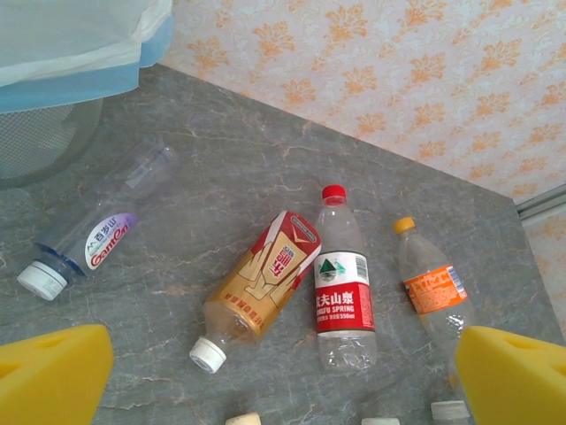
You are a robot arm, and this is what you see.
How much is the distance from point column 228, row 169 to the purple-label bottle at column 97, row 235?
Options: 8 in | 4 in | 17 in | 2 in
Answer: 8 in
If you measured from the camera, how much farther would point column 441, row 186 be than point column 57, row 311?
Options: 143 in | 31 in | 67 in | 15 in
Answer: 15 in
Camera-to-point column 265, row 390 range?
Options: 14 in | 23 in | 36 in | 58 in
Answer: 14 in
